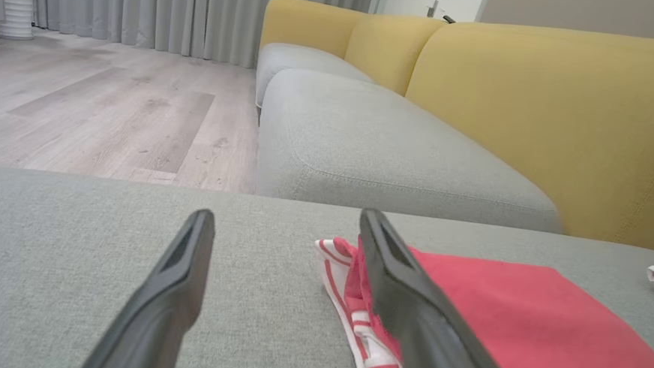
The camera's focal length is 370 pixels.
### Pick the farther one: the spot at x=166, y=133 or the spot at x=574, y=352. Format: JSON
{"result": "spot at x=166, y=133"}

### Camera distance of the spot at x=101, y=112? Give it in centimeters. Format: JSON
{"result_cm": 152}

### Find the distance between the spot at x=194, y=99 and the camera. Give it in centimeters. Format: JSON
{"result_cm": 205}

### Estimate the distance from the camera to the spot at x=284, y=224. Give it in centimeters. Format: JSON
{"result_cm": 35}

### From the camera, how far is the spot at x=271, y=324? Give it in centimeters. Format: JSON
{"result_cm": 23}

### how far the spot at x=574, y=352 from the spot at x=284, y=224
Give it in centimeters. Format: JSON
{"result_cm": 23}

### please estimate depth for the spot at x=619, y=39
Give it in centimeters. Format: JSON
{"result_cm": 84}

